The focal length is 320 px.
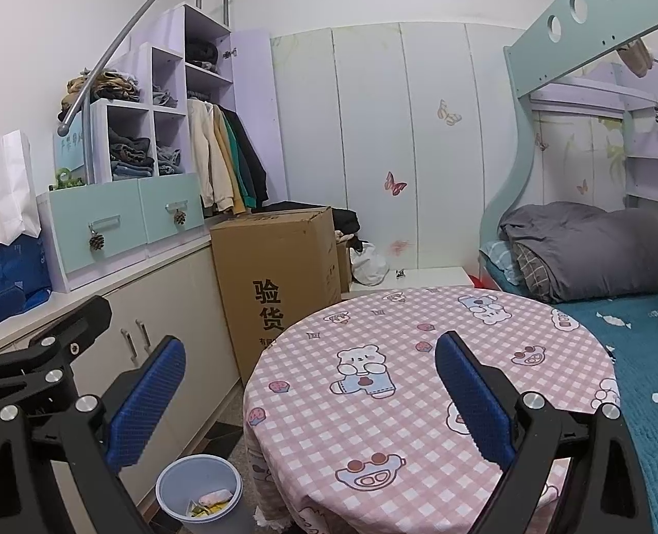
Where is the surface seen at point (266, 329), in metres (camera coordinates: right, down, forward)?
(-0.258, 0.263, 1.287)

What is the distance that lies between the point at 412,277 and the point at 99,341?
1.474 metres

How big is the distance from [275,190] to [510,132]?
4.606ft

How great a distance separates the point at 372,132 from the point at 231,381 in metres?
1.480

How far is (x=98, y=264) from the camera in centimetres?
79.4

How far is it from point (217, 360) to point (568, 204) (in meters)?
1.971

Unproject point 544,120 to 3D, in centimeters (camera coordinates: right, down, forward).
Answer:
(126.5, -81.2, 138.0)

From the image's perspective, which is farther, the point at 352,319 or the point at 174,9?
the point at 174,9

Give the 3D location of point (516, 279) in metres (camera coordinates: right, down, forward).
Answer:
(0.866, 0.069, 1.285)

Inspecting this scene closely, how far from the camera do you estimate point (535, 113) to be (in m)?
1.380

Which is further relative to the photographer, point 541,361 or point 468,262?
point 468,262

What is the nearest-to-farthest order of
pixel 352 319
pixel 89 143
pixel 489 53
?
pixel 352 319 < pixel 89 143 < pixel 489 53

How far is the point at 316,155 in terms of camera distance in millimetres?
1729

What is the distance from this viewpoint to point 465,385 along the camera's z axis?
90mm

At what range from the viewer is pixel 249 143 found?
1.589 m

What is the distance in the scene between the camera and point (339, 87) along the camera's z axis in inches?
62.45

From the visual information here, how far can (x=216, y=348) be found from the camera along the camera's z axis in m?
1.261

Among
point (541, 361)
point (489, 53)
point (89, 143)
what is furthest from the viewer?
point (489, 53)

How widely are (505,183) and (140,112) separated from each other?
1.824 metres

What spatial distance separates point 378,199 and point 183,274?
1.125 m

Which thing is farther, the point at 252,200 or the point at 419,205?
the point at 419,205

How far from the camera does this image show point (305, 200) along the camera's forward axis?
5.957 feet

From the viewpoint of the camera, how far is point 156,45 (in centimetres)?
94.1
